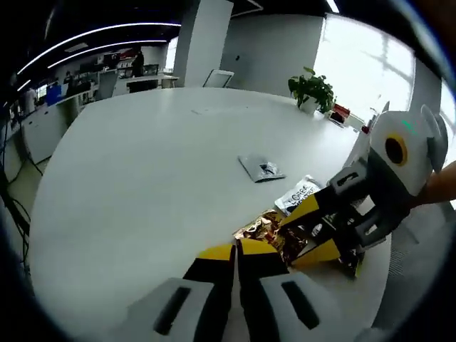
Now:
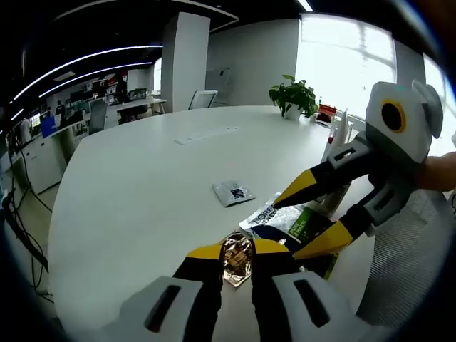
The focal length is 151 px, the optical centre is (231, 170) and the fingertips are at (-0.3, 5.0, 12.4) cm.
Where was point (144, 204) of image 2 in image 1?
[153, 170]
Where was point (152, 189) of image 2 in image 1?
[163, 155]
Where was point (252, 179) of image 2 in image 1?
[278, 158]
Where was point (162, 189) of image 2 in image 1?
[175, 156]
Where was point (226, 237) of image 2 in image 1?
[259, 216]
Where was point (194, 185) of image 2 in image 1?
[216, 155]
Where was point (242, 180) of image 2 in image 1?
[269, 156]
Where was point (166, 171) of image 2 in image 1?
[180, 137]
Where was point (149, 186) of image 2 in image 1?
[160, 151]
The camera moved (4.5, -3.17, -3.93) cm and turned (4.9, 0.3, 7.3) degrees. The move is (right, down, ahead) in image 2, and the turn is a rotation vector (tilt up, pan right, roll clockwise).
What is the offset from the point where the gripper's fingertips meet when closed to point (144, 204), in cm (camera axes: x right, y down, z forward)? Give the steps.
In image 1: (153, 170)
Lens distortion: too large to triangulate
Depth ~ 23.5 cm
Right of the camera ~ -15.5 cm
Down from the camera ~ 6.0 cm
Offset = (right, down, depth) - fingertips = (-15.5, 6.0, 23.5) - (-0.3, 5.0, 12.4) = (-15.2, 1.0, 11.1) cm
If I closed now, would that point be between the fingertips? no
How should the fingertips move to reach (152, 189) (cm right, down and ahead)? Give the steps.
In image 1: (163, 155)
Lens distortion: too large to triangulate
Depth ~ 27.0 cm
Right of the camera ~ -15.6 cm
Down from the camera ~ 3.8 cm
Offset = (right, down, depth) - fingertips = (-15.6, 3.8, 27.0) - (-0.3, 5.0, 12.4) = (-15.3, -1.2, 14.6) cm
If I closed now, would that point be between the fingertips? no
